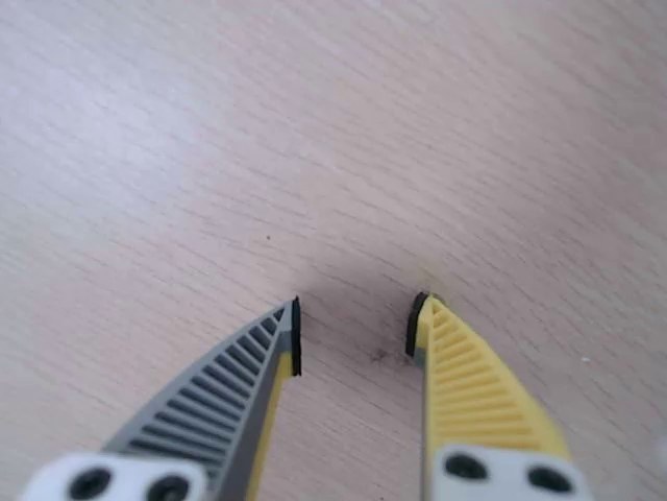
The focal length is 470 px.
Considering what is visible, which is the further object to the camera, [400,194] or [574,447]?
[574,447]

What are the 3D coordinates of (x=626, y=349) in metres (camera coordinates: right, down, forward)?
(0.079, 0.027, 0.124)

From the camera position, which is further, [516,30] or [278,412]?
[278,412]

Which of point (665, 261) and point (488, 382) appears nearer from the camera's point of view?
point (488, 382)

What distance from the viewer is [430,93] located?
105 mm

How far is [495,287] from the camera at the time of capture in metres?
0.120

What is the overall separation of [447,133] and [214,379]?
0.073 meters

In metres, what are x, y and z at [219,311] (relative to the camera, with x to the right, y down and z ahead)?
(-0.027, 0.018, 0.126)

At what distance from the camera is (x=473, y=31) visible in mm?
100

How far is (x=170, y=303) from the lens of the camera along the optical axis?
4.96 inches

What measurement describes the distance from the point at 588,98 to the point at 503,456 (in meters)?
0.077

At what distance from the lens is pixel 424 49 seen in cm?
10.2

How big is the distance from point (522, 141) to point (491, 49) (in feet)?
0.070

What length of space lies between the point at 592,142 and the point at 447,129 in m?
0.032

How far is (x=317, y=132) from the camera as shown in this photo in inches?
4.28

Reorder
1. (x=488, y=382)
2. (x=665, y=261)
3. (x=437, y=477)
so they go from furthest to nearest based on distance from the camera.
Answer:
1. (x=665, y=261)
2. (x=488, y=382)
3. (x=437, y=477)

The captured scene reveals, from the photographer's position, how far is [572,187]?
0.362 ft

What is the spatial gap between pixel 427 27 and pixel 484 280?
0.199 ft

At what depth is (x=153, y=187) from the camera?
0.115 metres

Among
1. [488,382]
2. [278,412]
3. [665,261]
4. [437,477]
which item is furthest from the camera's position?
[278,412]

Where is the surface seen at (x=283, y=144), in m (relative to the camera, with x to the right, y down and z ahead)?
(-0.009, -0.023, 0.110)

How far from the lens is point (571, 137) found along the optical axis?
4.20 inches

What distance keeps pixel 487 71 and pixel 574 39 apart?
1.9 centimetres
